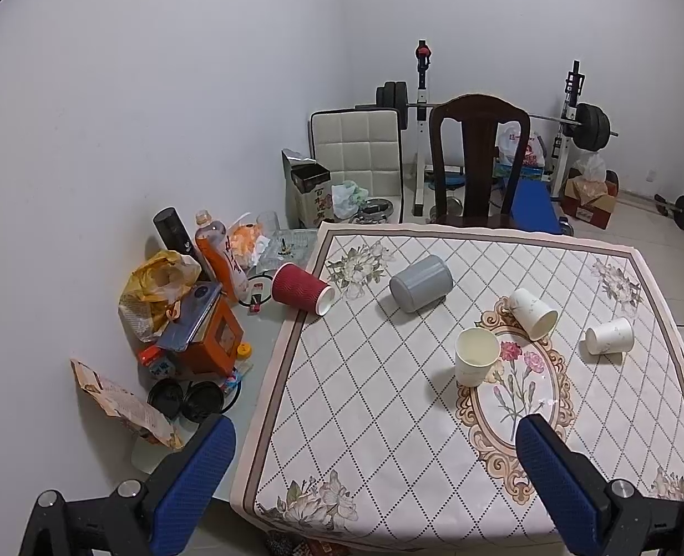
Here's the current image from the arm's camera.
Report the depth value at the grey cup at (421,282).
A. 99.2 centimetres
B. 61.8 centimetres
B

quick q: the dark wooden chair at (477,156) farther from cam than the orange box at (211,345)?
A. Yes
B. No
A

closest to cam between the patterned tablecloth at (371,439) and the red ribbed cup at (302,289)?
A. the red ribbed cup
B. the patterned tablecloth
B

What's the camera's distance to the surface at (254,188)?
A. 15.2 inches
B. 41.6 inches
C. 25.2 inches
B

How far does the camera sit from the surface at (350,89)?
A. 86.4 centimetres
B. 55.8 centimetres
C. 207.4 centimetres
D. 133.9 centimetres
C

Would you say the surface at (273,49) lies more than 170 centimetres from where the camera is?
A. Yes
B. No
B

